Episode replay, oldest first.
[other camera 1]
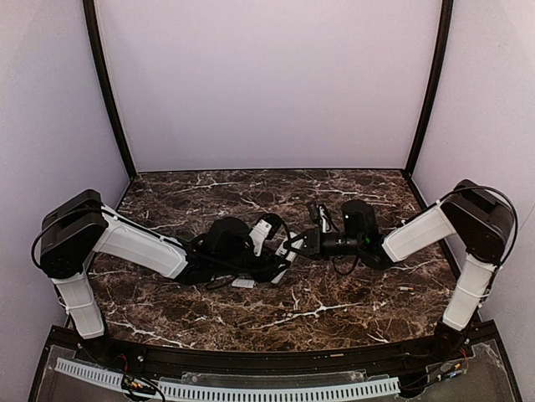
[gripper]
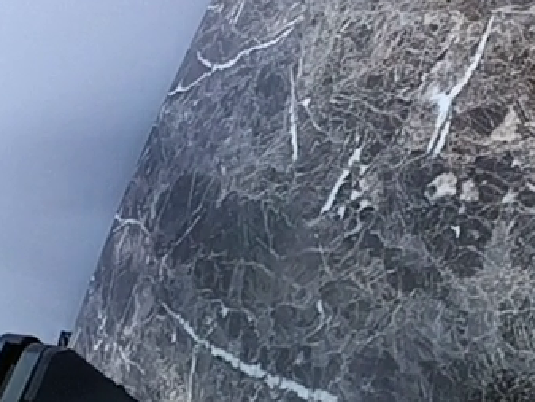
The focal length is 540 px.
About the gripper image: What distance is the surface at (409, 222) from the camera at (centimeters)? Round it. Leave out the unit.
22
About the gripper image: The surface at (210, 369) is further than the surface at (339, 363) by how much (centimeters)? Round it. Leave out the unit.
9
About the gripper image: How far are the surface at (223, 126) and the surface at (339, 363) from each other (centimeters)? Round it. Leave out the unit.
26
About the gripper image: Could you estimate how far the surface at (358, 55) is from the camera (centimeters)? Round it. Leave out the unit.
31
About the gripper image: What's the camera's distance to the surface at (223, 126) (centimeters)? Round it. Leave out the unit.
44
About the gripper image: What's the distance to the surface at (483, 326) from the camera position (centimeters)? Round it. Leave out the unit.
17
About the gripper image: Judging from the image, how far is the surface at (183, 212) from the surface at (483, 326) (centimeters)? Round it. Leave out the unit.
32
